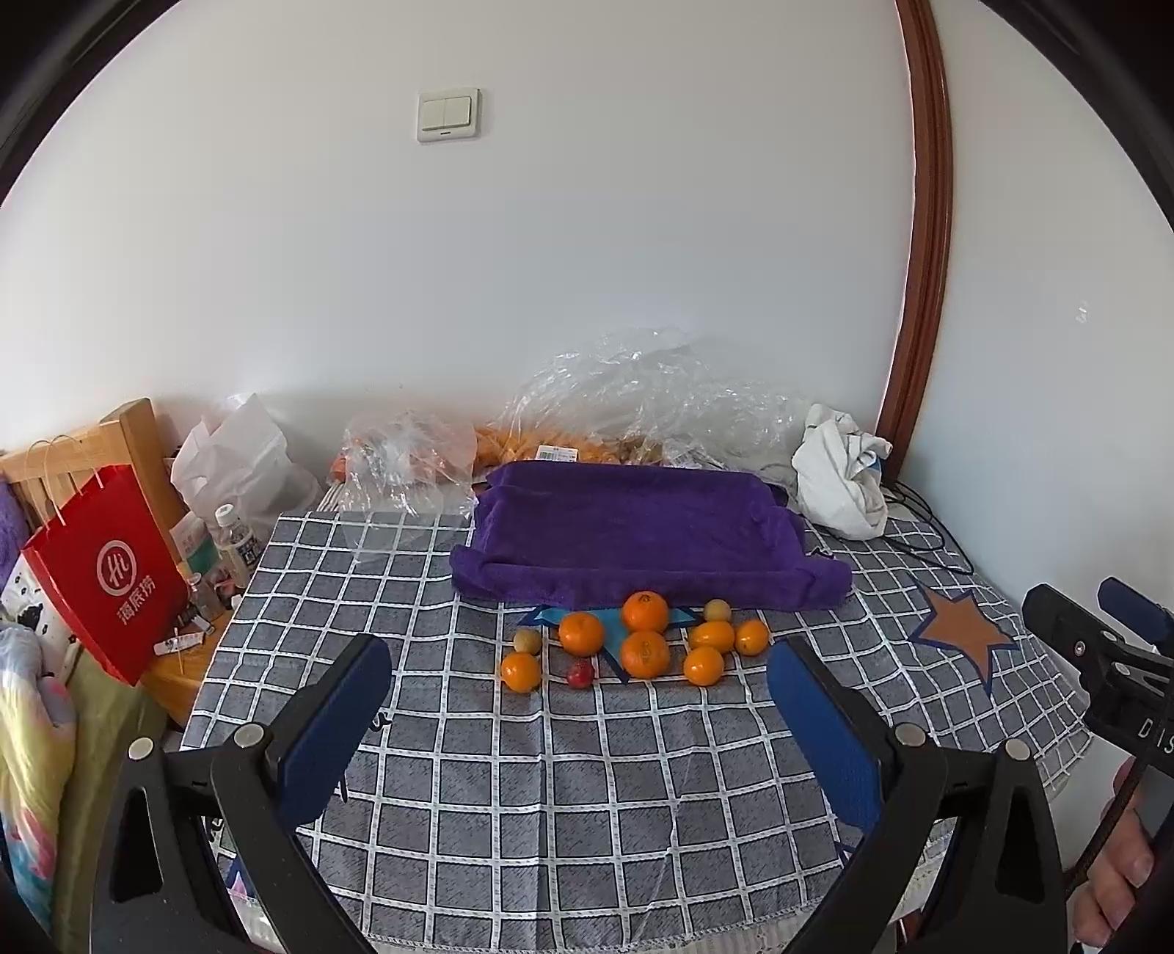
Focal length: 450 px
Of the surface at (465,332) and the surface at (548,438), the surface at (465,332) is higher.
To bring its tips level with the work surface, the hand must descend 211 millimeters.
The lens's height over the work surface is 315 millimeters.
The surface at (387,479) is 38 millimeters above the work surface.
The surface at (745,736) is 0 millimeters above the work surface.
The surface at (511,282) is 244 millimeters above the work surface.
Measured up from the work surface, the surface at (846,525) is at 24 millimeters.
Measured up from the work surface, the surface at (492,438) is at 26 millimeters.
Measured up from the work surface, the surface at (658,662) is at 19 millimeters.
